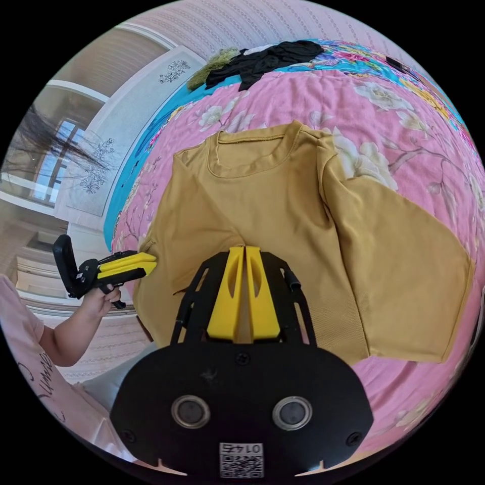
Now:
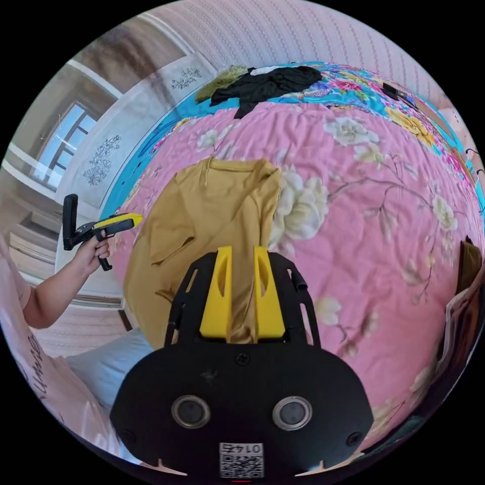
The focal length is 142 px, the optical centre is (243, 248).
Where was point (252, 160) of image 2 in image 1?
[278, 126]
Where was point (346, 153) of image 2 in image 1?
[391, 118]
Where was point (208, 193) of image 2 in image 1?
[224, 172]
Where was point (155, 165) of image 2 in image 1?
[153, 159]
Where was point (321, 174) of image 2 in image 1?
[374, 139]
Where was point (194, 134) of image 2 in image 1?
[193, 115]
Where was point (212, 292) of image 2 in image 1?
moved
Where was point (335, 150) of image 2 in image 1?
[378, 114]
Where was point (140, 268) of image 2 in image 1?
[147, 280]
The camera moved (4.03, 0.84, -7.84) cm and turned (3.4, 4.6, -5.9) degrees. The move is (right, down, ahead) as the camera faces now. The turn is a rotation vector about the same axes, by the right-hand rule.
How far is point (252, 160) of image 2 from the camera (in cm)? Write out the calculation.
Same point in image 1: (278, 126)
Lens distortion: too large to triangulate
Depth by eye ≈ 26.1 cm
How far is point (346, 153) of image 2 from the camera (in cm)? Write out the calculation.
Same point in image 1: (391, 118)
Lens distortion: too large to triangulate
Depth by eye ≈ 18.0 cm
